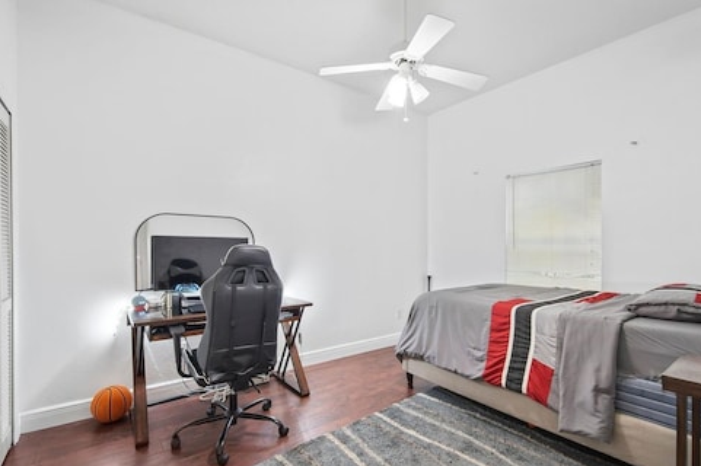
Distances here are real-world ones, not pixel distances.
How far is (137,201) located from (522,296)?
315 cm

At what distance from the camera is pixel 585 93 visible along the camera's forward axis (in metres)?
3.47

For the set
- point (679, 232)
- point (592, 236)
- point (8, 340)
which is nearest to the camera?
point (8, 340)

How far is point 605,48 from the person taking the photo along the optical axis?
10.9 ft

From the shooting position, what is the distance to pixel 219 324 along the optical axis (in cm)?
216

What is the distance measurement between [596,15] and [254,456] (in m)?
4.05

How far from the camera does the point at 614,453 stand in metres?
1.75

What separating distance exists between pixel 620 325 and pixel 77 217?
354 cm

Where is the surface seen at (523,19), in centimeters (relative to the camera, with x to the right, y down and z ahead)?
(142, -173, 299)

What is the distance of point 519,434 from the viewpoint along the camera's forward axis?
2199mm

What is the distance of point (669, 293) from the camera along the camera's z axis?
6.32ft

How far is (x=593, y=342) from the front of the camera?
1849mm

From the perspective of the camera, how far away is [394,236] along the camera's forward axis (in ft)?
15.2

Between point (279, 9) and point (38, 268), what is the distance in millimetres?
2553

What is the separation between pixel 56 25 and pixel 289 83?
5.91 feet

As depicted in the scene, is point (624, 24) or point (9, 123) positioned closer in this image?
point (9, 123)

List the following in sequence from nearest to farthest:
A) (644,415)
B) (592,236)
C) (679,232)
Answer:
1. (644,415)
2. (679,232)
3. (592,236)

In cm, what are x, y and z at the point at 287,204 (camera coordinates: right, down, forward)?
(-62, -27, 373)

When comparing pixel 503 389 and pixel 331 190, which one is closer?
pixel 503 389

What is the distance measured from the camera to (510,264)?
13.3ft

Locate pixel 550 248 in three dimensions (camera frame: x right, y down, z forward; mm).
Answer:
(2109, 172, 3722)

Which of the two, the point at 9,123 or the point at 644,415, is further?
the point at 9,123

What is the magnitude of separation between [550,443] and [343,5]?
11.0 ft
